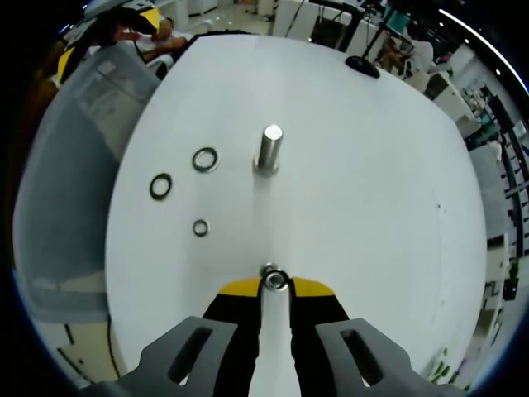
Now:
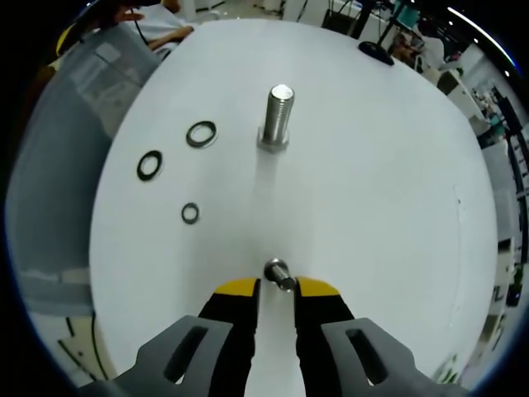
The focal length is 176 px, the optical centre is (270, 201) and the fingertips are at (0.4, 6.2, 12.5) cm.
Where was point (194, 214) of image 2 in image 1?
[204, 229]
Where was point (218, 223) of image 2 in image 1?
[223, 235]
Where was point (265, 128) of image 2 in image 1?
[260, 157]
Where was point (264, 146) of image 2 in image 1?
[259, 171]
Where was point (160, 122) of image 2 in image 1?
[166, 146]
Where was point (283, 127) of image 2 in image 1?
[274, 158]
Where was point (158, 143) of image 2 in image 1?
[166, 166]
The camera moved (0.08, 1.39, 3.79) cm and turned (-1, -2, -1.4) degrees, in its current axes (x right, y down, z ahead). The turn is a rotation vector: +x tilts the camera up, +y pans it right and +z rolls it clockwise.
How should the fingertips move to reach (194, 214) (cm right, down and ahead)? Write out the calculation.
Match in image 1: (204, 229)
Lens distortion: small
Without the rotation = (204, 229) rotated by (1, 2, 1.4) degrees = (210, 224)
Shift in x = 210 - 194 = 16 px
Pixels from centre = 210 - 270 = -60 px
Depth = (focal length * move right - pixels from centre * move ahead) / shift = (176 * 0.08 - (-60) * 3.79) / 16 = (14.08 - (-227.4)) / 16 = 241.48 / 16 = 15.1 cm
Right of the camera ~ -7.0 cm
Down from the camera ~ 1.2 cm
From the fingertips = (right, down, depth) - fingertips = (-7.0, 1.2, 15.1) - (0.4, 6.2, 12.5) = (-7.4, -5.0, 2.6) cm
Between the fingers? no
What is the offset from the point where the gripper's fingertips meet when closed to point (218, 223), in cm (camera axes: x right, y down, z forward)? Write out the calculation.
Match in image 1: (223, 235)
Lens distortion: small
Without the rotation = (223, 235) rotated by (1, 2, 1.4) degrees = (229, 230)
Shift in x = 229 - 218 = 11 px
Pixels from centre = 229 - 270 = -41 px
Depth = (focal length * move right - pixels from centre * move ahead) / shift = (176 * 0.08 - (-41) * 3.79) / 11 = (14.08 - (-155.39)) / 11 = 169.47 / 11 = 15.4 cm
Right of the camera ~ -4.7 cm
Down from the camera ~ 2.1 cm
From the fingertips = (right, down, depth) - fingertips = (-4.7, 2.1, 15.4) - (0.4, 6.2, 12.5) = (-5.1, -4.1, 2.9) cm
Between the fingers? no
